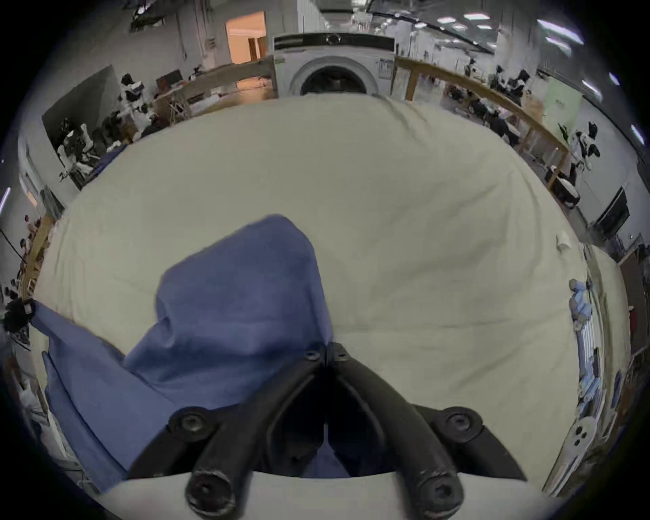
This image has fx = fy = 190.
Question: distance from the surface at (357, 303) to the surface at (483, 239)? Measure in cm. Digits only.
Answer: 16.4

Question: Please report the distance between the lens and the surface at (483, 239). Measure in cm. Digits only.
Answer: 16.7

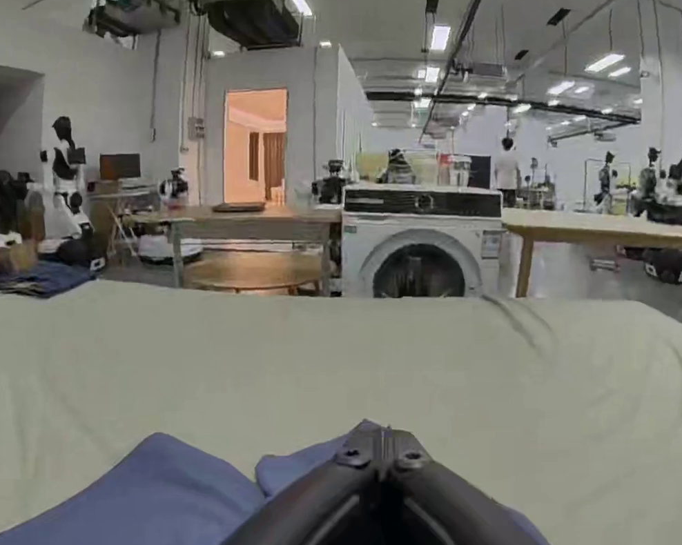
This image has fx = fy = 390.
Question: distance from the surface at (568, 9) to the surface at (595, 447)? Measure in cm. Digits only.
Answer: 1022.1

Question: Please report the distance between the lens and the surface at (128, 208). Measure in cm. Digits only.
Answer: 429.8

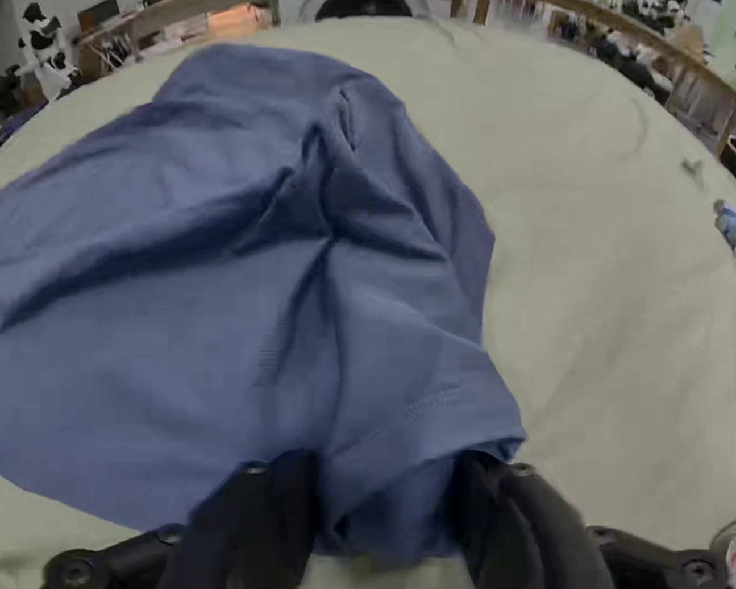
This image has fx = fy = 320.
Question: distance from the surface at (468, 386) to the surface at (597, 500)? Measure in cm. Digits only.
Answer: 8.0

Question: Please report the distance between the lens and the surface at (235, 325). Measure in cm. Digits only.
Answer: 11.2

